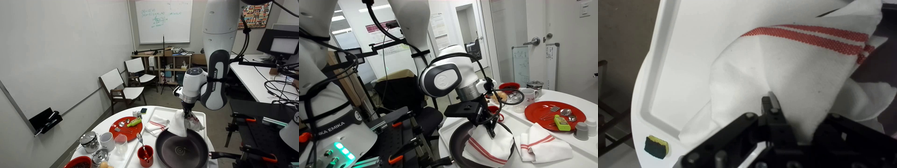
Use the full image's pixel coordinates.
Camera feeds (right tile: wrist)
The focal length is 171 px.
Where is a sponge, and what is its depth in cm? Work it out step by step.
Position in the image: (656, 147)
Edge pixels: (645, 142), (668, 152)
Span in the image = sqrt((668 - 645)^2 + (152 - 142)^2) = 25 px
Actual span: about 7.3 cm
Depth = focal length * actual span / span in the image = 171 * 7.3 / 25 = 49.9 cm
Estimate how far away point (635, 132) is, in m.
0.494
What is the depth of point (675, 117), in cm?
43.4
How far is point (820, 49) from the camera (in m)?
0.142
